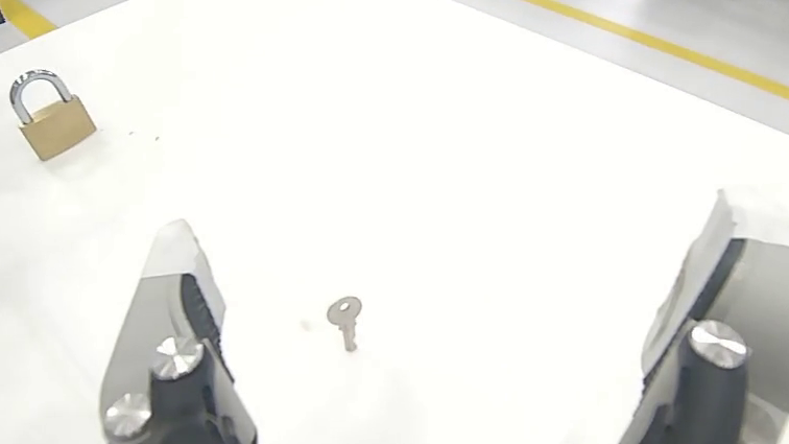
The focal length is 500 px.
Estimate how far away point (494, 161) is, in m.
0.384
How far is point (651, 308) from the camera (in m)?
0.301
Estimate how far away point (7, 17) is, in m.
1.923
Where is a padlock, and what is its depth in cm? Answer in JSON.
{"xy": [58, 126], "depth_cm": 36.4}
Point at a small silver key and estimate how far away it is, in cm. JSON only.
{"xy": [341, 314], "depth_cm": 27.8}
